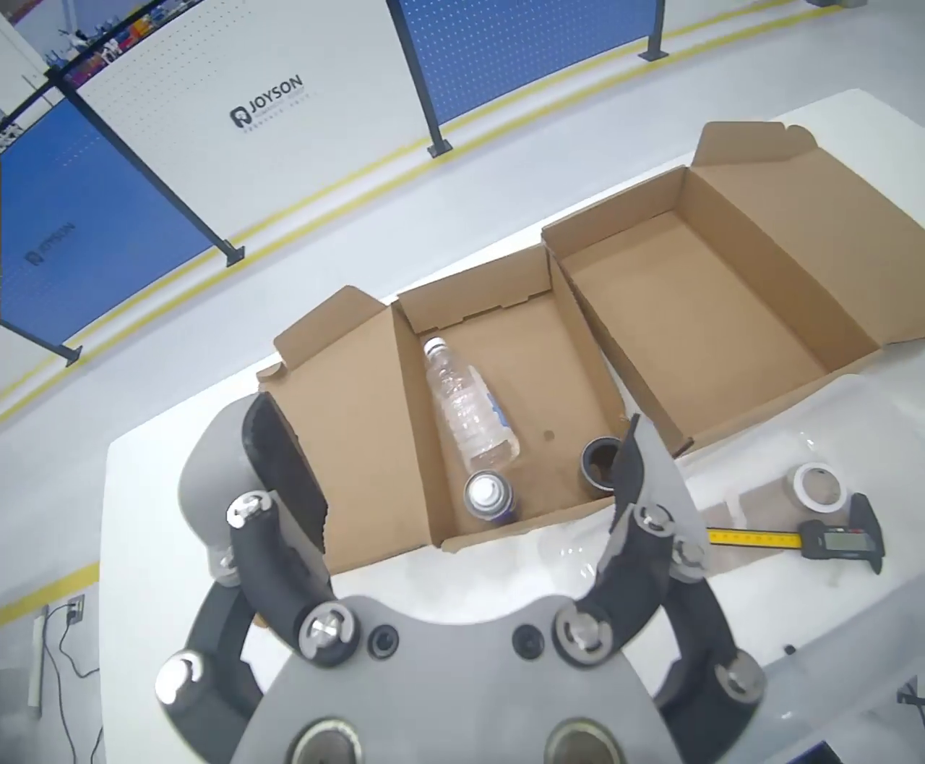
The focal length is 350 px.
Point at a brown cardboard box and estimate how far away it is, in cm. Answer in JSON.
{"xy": [743, 277], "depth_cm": 41.8}
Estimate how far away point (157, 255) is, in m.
2.09
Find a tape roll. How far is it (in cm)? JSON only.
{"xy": [814, 484], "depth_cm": 31.5}
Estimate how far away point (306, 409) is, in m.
0.48
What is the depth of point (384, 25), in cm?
157.0
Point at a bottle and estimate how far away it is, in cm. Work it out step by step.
Location: (486, 441)
Endpoints: (444, 414), (488, 392)
Span in pixels = sqrt((488 - 444)**2 + (414 - 392)**2) = 49 px
Actual span ~ 5.6 cm
Depth = focal length * actual span / span in pixels = 350 * 5.6 / 49 = 40.0 cm
